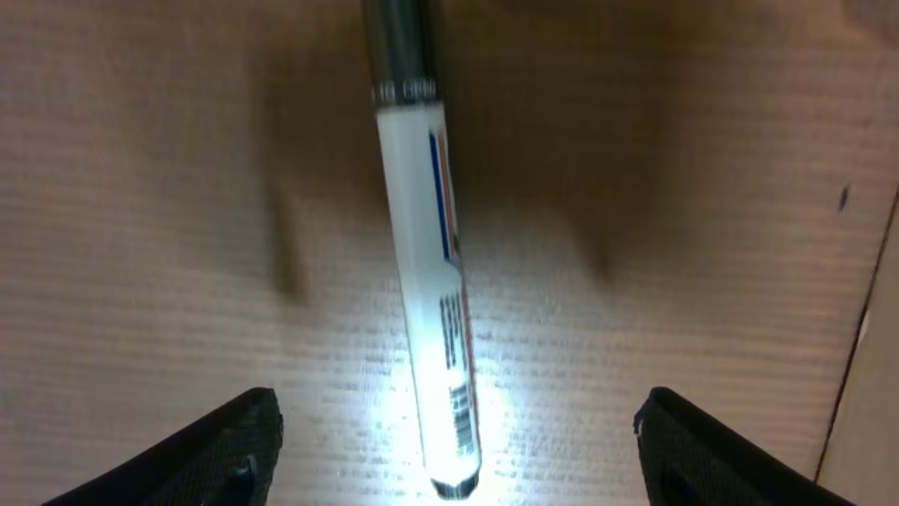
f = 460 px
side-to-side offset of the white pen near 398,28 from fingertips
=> Left 0.010 meters.
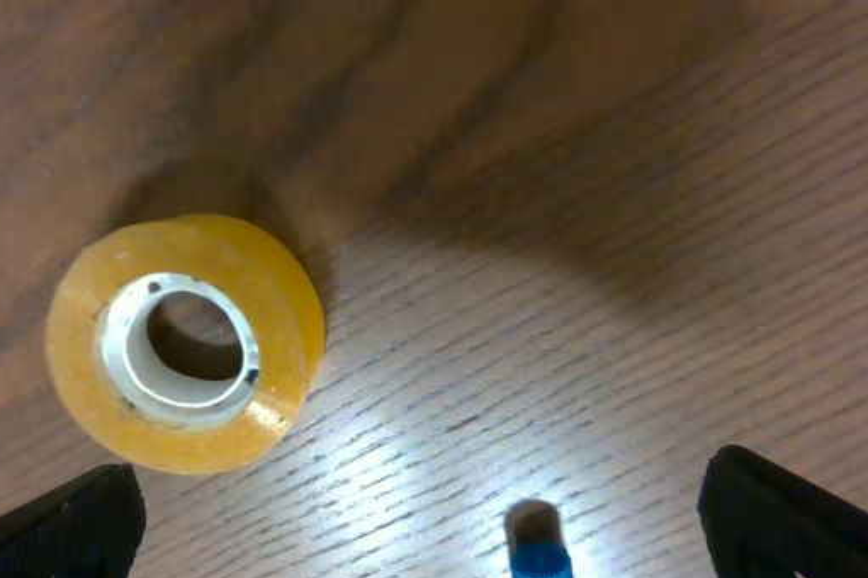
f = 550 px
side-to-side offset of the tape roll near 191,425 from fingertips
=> Left 0.045 meters.
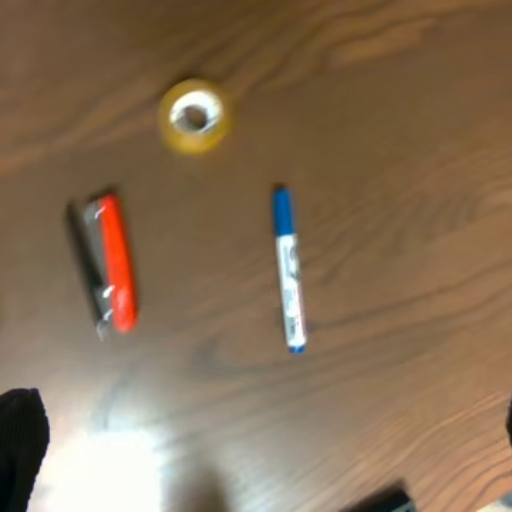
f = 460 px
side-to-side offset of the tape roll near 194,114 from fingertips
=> Left 0.062 meters.
